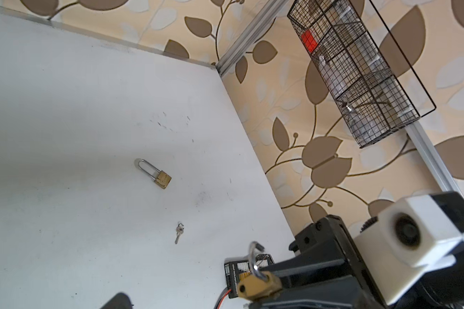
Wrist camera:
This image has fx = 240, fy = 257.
Which way, up or down in the image, would the loose key at column 178, row 232 have to slide to end up at the long-shackled brass padlock at column 158, row 175? up
To widen the gripper's gap from the long-shackled brass padlock at column 158, row 175, is a move to the left or to the right needed? right
Would the loose key at column 178, row 232 be described as being to the right of the gripper? Answer yes or no. No.
